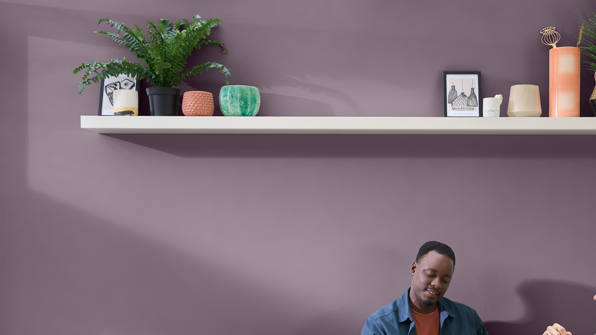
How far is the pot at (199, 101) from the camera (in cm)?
340.0
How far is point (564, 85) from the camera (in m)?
3.337
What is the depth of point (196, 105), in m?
3.346
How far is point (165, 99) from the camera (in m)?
3.341
